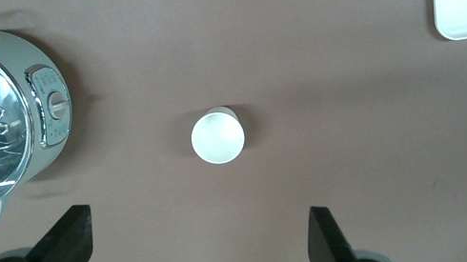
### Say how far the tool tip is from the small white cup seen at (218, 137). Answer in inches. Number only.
13.8

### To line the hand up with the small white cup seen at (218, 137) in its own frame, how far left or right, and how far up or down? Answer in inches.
right 0.1; down 1.5

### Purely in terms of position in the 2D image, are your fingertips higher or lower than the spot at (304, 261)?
higher

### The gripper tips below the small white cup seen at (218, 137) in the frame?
yes

